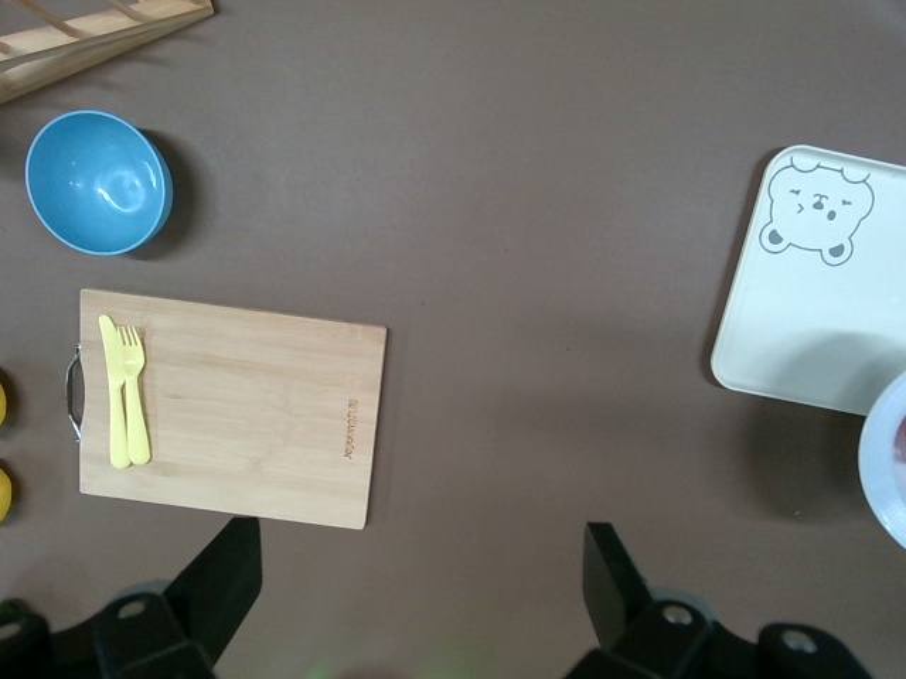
In the real world, how wide is the wooden cutting board located at 262,399, in centimetres? Tell me briefly.
32.4 cm wide.
please estimate depth for the wooden cutting board located at 262,399
Use centimetres. Tell me briefly.
Roughly 60.6 cm from the viewpoint.
